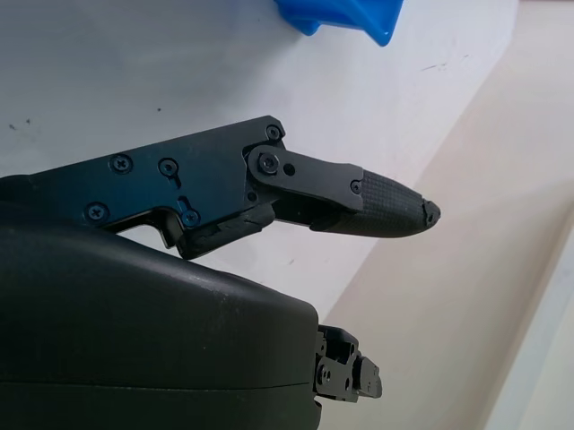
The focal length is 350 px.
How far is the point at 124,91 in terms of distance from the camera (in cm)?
18.5

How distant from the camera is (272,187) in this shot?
0.088m

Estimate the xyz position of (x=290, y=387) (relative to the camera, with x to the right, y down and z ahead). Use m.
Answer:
(-0.001, 0.039, 0.081)

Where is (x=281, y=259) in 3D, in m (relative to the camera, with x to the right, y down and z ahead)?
(-0.013, 0.043, 0.353)

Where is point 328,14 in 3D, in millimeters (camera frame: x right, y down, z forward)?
(20, -118, 206)

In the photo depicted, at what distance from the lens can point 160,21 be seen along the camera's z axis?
0.185 meters

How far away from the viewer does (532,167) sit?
27.44 inches

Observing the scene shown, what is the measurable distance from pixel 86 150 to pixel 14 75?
4.3 centimetres

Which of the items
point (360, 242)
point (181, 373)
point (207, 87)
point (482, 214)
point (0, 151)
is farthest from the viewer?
point (482, 214)

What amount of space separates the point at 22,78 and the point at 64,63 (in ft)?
0.060

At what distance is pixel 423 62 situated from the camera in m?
0.426

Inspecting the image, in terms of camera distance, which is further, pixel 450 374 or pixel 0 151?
pixel 450 374

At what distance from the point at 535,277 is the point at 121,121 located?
70.6 centimetres

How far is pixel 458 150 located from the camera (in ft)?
2.341

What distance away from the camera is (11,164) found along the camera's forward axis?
0.160m

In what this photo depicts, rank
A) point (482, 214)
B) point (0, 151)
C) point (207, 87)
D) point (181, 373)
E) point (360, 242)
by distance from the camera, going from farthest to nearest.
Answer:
point (482, 214) > point (360, 242) > point (207, 87) > point (0, 151) > point (181, 373)

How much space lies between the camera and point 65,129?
17.1 cm

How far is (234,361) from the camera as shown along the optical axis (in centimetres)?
6.9

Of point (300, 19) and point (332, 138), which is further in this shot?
point (332, 138)

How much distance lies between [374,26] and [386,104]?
0.674ft

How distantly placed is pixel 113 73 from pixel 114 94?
0.010 metres

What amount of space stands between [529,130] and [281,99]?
674 millimetres

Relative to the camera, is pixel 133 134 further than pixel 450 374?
No
